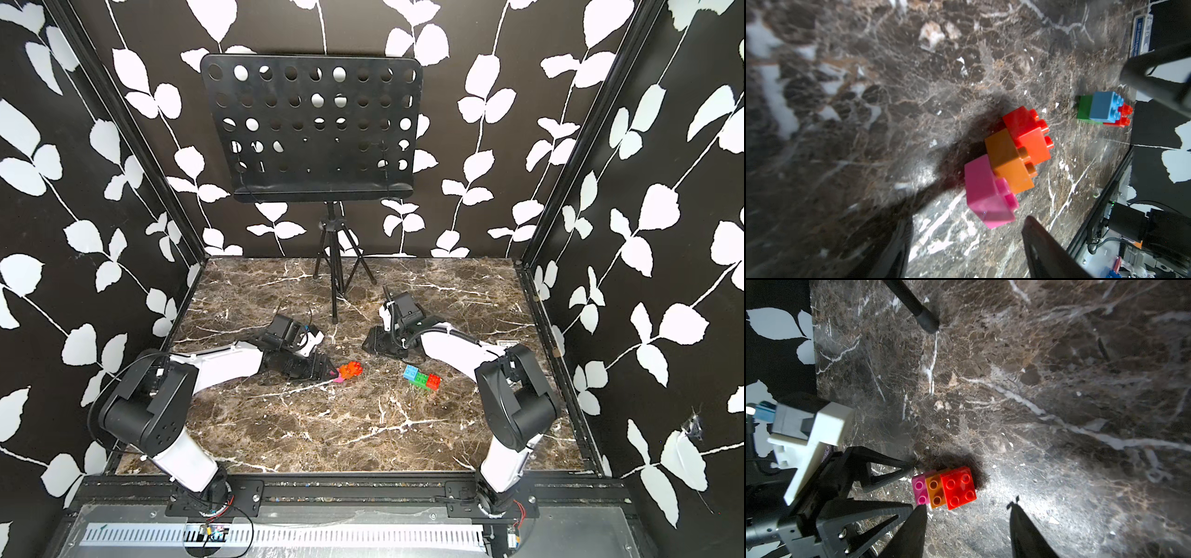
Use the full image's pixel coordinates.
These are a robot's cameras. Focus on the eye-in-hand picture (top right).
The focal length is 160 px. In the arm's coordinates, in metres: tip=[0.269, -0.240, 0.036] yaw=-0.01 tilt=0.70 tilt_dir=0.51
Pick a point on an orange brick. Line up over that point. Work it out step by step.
Orange brick: at (1008, 165)
Where the gripper would land: (947, 206)
Gap right in the picture ≈ 0.025 m
Gap up in the picture ≈ 0.032 m
Picture right, in the arm's axes = (cos(yaw), sin(yaw)) = (cos(-0.01), sin(-0.01)) = (1.000, -0.010)
Picture up, in the arm's axes = (-sin(yaw), cos(yaw)) = (0.010, 1.000)
Move = gap right × picture right + gap up × picture up = 0.025 × (1.000, -0.010) + 0.032 × (0.010, 1.000) = (0.025, 0.032) m
New position = tip + move = (0.269, -0.240) + (0.025, 0.032) = (0.294, -0.208) m
Length of the move = √(0.025² + 0.032²) = 0.041 m
Lined up already (within 0.02 m)? 0.041 ≥ 0.02, so no
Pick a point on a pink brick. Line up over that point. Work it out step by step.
Pink brick: at (986, 200)
Where the gripper would land: (947, 206)
Gap right in the picture ≈ 0.008 m
Gap up in the picture ≈ 0.017 m
Picture right, in the arm's axes = (cos(yaw), sin(yaw)) = (cos(-0.01), sin(-0.01)) = (1.000, -0.010)
Picture up, in the arm's axes = (-sin(yaw), cos(yaw)) = (0.010, 1.000)
Move = gap right × picture right + gap up × picture up = 0.008 × (1.000, -0.010) + 0.017 × (0.010, 1.000) = (0.008, 0.017) m
New position = tip + move = (0.269, -0.240) + (0.008, 0.017) = (0.277, -0.223) m
Length of the move = √(0.008² + 0.017²) = 0.019 m
Lined up already (within 0.02 m)? 0.019 < 0.02, so yes
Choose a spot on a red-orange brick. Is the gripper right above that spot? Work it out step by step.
Red-orange brick: at (1027, 135)
Where the gripper would land: (947, 206)
Gap right in the picture ≈ 0.045 m
Gap up in the picture ≈ 0.048 m
Picture right, in the arm's axes = (cos(yaw), sin(yaw)) = (cos(-0.01), sin(-0.01)) = (1.000, -0.010)
Picture up, in the arm's axes = (-sin(yaw), cos(yaw)) = (0.010, 1.000)
Move = gap right × picture right + gap up × picture up = 0.045 × (1.000, -0.010) + 0.048 × (0.010, 1.000) = (0.045, 0.048) m
New position = tip + move = (0.269, -0.240) + (0.045, 0.048) = (0.314, -0.192) m
Length of the move = √(0.045² + 0.048²) = 0.066 m
Lined up (within 0.02 m)? 0.066 ≥ 0.02, so no
